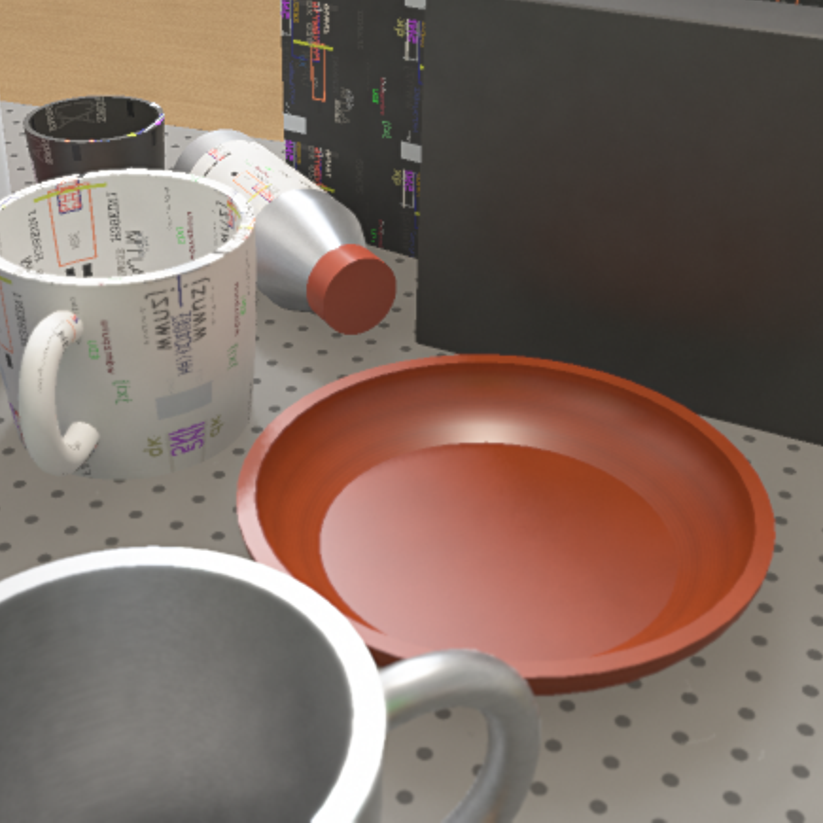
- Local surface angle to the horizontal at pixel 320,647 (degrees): 89
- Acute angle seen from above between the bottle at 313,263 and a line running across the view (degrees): 59
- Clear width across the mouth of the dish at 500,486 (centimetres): 13.6
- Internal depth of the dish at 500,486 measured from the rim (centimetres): 1.9
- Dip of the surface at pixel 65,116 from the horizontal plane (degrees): 86
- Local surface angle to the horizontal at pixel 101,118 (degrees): 86
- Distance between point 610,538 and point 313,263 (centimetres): 15.2
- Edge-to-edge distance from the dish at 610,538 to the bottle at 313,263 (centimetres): 4.6
